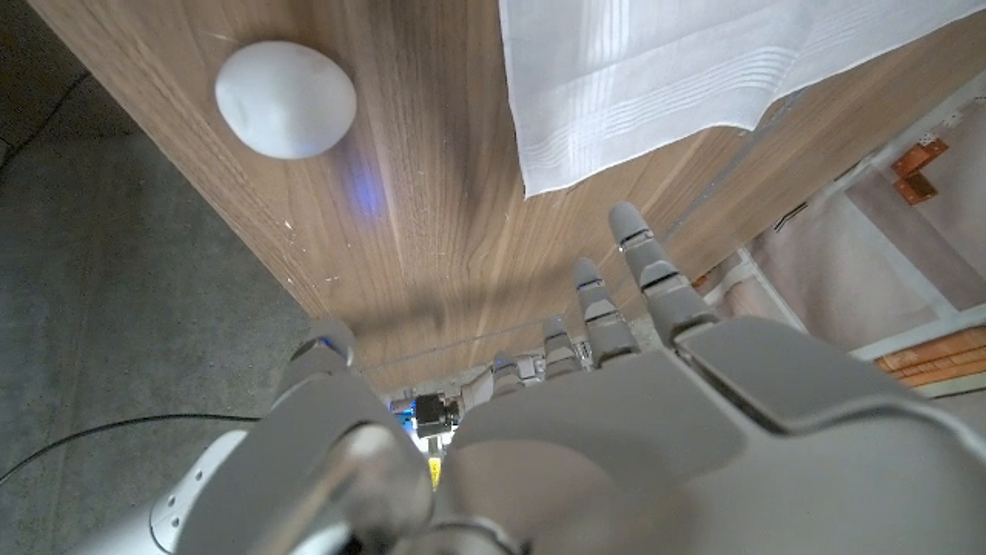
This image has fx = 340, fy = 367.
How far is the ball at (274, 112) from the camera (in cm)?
14.1
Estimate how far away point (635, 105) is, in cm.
25.3
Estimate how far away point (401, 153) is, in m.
0.229
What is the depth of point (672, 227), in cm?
47.5
